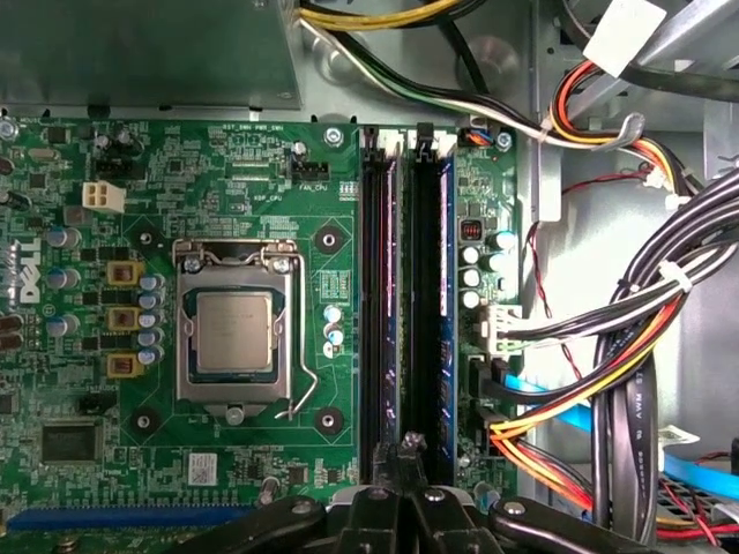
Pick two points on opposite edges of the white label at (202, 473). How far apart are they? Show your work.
Actual span ≈ 1.3 cm
Opposite edges: (202, 454), (202, 485)
Span in the image = 485 − 454 = 31 px
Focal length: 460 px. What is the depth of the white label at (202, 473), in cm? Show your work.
Depth = focal length × actual span ÷ span in the image = 460 × 1.3 ÷ 31 = 19.3 cm
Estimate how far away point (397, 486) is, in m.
0.119
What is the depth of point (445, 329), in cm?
17.4
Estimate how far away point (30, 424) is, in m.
0.183
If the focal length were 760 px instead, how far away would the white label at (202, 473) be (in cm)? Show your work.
Depth = focal length × actual span ÷ span in the image = 760 × 1.3 ÷ 31 = 31.9 cm
